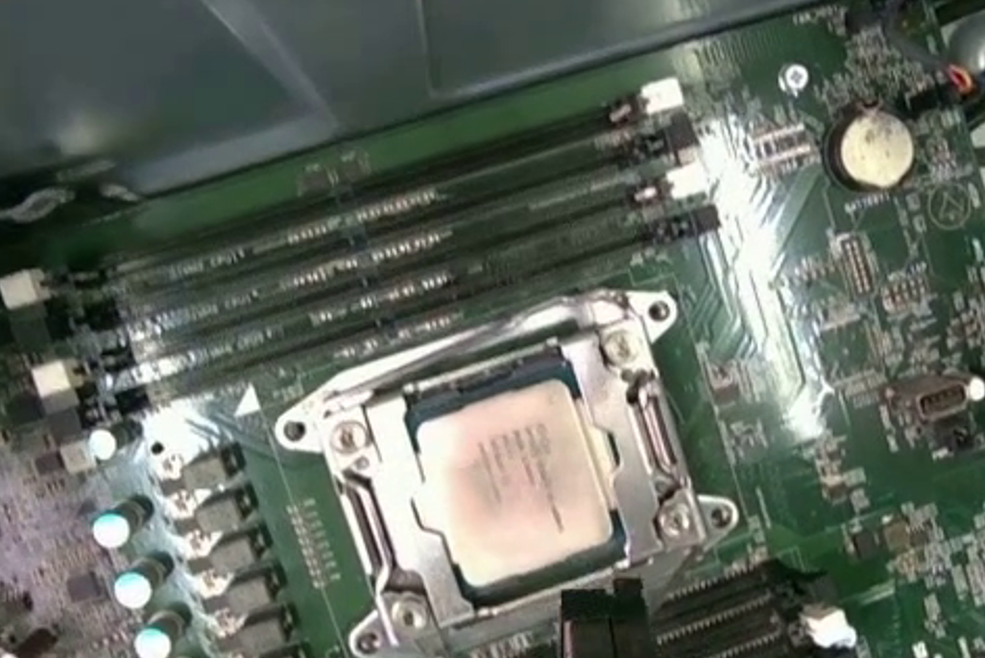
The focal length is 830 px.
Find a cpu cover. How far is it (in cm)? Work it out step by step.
Location: (622, 425)
Edges: (353, 533), (675, 425)
Apparent size = √((675 − 353)² + (533 − 425)²) = 340 px
Real size ≈ 8.3 cm
Distance from the camera = focal length × real size / apparent size = 830 × 8.3 / 340 = 20.3 cm
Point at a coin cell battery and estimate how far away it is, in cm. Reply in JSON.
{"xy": [869, 149], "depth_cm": 21.1}
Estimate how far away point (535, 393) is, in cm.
19.9
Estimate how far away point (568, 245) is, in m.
0.20
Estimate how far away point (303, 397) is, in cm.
20.0
